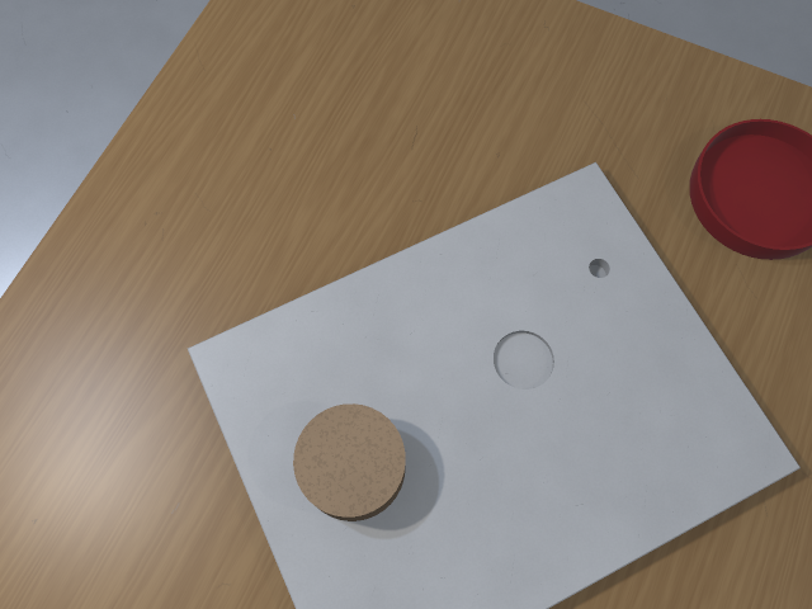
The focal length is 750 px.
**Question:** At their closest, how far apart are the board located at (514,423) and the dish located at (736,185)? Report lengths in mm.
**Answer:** 31

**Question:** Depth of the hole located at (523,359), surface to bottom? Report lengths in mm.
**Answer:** 3

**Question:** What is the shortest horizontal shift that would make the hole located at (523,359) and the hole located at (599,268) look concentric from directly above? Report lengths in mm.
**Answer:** 55

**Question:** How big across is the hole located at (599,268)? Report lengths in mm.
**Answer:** 9

